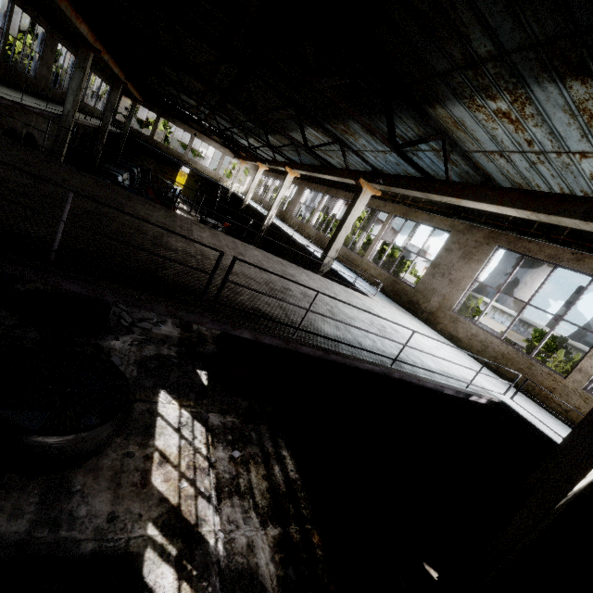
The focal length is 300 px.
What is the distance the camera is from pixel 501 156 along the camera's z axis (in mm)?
8555

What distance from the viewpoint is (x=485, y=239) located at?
1037cm

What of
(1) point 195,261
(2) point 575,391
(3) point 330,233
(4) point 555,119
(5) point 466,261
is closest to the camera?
(1) point 195,261

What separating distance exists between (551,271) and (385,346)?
659cm

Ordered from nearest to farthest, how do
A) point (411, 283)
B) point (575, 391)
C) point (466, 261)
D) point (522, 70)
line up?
point (522, 70)
point (575, 391)
point (466, 261)
point (411, 283)

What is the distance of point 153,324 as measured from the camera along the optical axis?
9898mm

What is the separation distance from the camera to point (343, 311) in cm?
640

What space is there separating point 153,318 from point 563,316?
40.4 ft

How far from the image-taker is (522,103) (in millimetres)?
6270

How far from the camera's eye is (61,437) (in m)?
4.58

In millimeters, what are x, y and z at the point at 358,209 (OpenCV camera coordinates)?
(2594, -3648, 12484)

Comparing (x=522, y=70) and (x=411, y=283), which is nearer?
(x=522, y=70)

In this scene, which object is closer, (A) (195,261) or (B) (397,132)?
(A) (195,261)

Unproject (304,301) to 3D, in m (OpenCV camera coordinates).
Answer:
(0.15, 0.10, 5.57)

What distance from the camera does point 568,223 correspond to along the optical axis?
6059 mm

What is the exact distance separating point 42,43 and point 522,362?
27.6 meters

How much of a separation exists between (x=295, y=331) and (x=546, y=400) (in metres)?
7.75

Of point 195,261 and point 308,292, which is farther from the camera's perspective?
point 308,292

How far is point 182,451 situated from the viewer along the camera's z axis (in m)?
6.26

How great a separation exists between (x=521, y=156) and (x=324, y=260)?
7.28 m

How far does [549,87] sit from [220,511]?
10.0 m

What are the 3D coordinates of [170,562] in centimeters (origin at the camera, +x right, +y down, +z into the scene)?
(-192, 404, 450)

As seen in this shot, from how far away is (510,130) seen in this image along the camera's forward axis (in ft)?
23.9
